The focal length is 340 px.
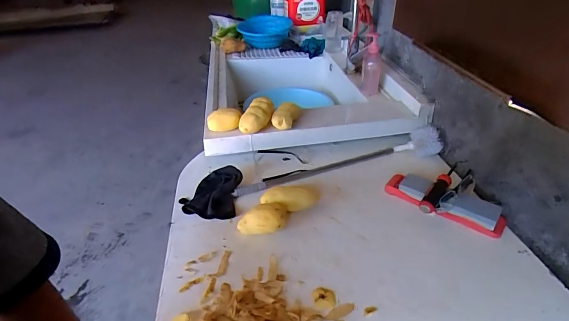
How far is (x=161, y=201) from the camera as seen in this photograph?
1.934 metres

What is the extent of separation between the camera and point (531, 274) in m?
0.606

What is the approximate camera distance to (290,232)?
2.274 feet

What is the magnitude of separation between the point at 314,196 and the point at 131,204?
1.667m

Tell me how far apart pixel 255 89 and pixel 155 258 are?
96.8 cm

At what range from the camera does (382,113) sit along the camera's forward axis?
97.2cm

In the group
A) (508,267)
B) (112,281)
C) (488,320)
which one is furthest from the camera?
(112,281)

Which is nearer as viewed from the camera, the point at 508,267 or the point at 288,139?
the point at 508,267

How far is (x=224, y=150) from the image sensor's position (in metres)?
0.899

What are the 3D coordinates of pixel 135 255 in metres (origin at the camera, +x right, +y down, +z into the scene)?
(-0.755, 0.482, 1.721)

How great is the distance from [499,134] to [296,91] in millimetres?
818

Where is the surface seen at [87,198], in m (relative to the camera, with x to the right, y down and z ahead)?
(-1.221, 0.236, 2.108)

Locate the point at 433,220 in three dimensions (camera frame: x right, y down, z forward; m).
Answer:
(0.311, 0.124, 0.706)

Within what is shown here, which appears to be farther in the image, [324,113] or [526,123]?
[324,113]

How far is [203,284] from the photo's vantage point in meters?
0.613

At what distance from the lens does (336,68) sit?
1326 mm

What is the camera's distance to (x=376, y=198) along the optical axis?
0.767m

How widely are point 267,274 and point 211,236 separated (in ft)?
0.528

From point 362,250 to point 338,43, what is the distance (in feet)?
3.674

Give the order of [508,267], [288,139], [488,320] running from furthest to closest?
[288,139]
[508,267]
[488,320]

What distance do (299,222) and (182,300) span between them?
0.268 metres

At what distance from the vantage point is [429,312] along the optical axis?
21.72 inches

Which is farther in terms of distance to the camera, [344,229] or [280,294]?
[344,229]
